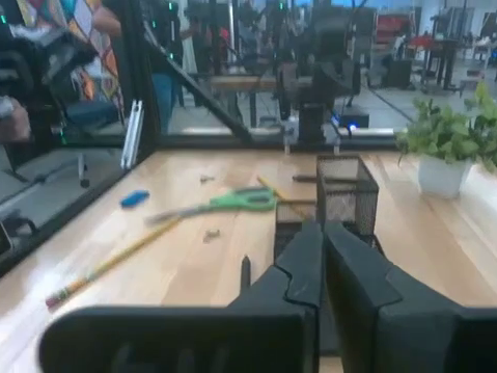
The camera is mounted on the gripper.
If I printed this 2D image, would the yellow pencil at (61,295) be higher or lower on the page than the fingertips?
lower
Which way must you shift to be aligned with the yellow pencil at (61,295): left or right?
left
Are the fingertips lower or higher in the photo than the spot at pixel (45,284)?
higher
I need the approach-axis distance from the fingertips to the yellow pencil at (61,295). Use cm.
16.9
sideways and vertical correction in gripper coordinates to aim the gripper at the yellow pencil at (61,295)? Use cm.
23.7 left, then 15.9 down
